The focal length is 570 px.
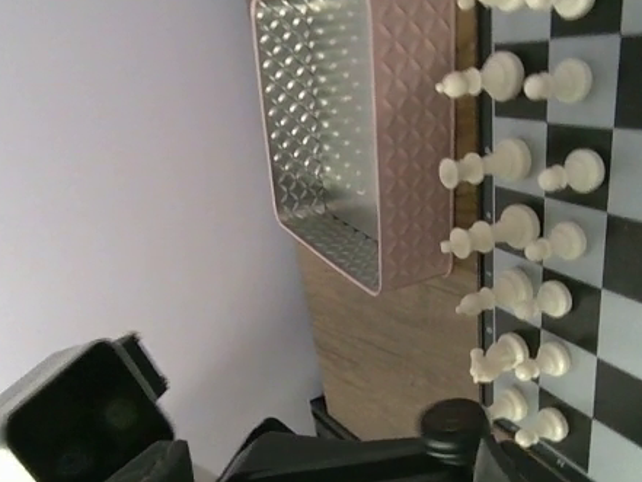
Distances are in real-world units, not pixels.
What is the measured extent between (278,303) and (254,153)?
174 millimetres

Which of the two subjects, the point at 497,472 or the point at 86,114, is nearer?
the point at 497,472

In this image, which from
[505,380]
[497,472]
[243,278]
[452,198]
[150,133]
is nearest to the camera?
[497,472]

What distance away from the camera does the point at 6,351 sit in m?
0.555

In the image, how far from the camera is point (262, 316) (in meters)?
0.656

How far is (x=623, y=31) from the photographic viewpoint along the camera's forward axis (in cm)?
19.4

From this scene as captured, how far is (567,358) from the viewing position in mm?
249

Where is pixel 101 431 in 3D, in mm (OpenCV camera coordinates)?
(-61, 53, 154)

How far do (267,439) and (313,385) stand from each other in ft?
1.725

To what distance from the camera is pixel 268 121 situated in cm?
44.6

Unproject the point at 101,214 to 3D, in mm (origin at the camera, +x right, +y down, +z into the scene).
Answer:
(-225, -26, 583)

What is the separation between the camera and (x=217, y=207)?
0.628 m

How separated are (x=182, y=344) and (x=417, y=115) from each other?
1.378ft

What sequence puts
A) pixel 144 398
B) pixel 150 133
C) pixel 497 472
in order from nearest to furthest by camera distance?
pixel 497 472 → pixel 144 398 → pixel 150 133

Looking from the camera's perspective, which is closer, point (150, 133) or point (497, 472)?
point (497, 472)

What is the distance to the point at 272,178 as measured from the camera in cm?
45.9

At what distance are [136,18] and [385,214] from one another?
411 mm

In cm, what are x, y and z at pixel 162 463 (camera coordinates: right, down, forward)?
(-2.4, 3.3, 8.3)

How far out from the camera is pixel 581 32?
20.9 centimetres

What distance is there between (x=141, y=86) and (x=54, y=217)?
160 millimetres

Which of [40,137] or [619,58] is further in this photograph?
[40,137]

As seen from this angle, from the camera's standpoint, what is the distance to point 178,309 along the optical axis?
0.618 meters

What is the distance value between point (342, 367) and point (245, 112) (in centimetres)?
29.6
